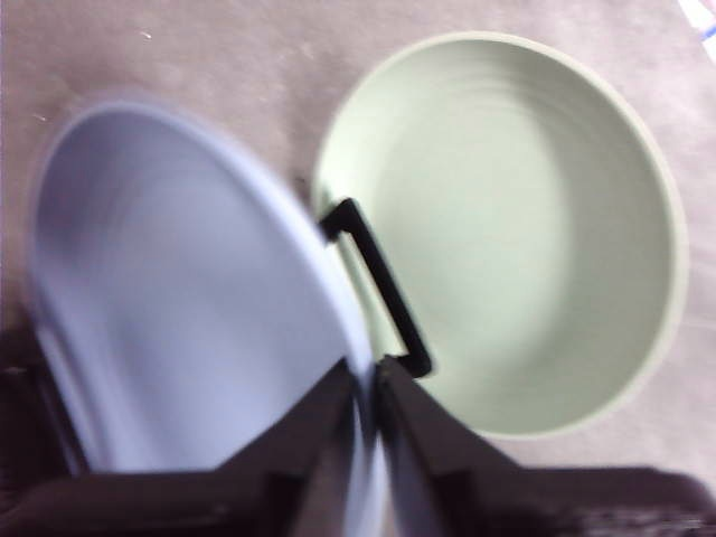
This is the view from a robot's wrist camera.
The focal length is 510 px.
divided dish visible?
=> no
What depth does the camera see the spot at pixel <388, 142> at? Use inches.
=> roughly 11.2 inches
Locate a blue plate with one point.
=> <180, 290>
